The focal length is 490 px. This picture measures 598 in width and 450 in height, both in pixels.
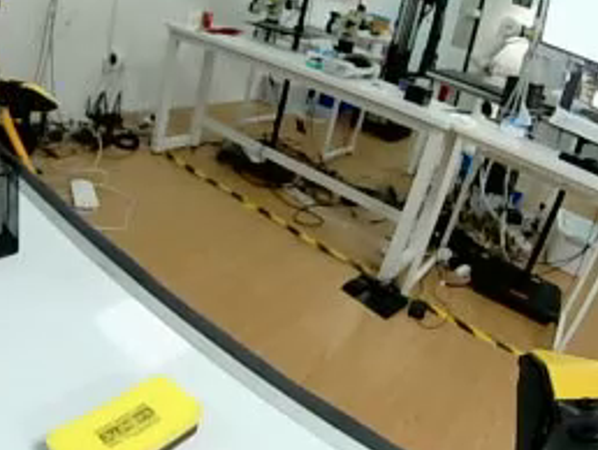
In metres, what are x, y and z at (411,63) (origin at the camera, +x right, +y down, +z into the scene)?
(1.020, -1.390, 4.085)

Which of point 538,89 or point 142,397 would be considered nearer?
point 142,397

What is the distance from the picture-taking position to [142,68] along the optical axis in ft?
9.826

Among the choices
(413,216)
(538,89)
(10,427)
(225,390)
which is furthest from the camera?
(538,89)

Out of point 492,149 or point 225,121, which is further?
point 225,121

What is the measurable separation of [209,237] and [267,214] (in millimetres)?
394

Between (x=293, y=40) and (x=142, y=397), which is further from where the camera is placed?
(x=293, y=40)

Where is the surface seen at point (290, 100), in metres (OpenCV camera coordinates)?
(-0.062, -1.042, 4.037)

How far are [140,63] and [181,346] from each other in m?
2.933

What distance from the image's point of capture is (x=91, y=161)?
2391 millimetres

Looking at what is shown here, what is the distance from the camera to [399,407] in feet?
4.767

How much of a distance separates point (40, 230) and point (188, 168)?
2171 millimetres

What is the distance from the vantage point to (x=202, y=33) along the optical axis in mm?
2326

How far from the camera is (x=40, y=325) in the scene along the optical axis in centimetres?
38.1

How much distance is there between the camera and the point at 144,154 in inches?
102.82

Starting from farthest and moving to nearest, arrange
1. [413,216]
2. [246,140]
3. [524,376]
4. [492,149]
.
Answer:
[246,140]
[413,216]
[492,149]
[524,376]

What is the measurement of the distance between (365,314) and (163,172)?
129.9cm

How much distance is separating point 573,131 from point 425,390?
109.8 cm

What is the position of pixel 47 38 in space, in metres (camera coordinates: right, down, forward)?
(-1.390, -1.007, 2.305)

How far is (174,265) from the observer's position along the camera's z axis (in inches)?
72.11

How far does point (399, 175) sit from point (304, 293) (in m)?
1.739

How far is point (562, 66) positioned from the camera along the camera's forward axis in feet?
6.642

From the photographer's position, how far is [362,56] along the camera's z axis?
6.805 ft
